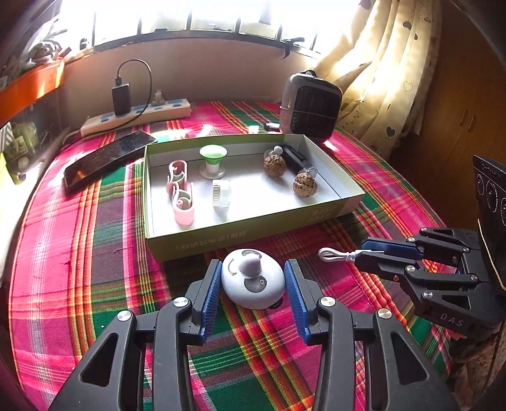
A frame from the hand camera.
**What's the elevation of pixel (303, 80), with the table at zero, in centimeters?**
12.4 centimetres

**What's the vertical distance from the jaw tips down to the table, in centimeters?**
3.3 centimetres

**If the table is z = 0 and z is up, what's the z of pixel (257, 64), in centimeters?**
12.2 centimetres

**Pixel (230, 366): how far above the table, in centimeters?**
0.0 centimetres

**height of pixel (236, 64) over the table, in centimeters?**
11.4 centimetres

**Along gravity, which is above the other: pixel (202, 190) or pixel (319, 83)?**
pixel (319, 83)

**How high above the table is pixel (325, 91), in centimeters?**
11.4 centimetres

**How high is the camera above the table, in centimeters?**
15.1 centimetres

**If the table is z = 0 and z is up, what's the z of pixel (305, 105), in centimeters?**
7.8 centimetres

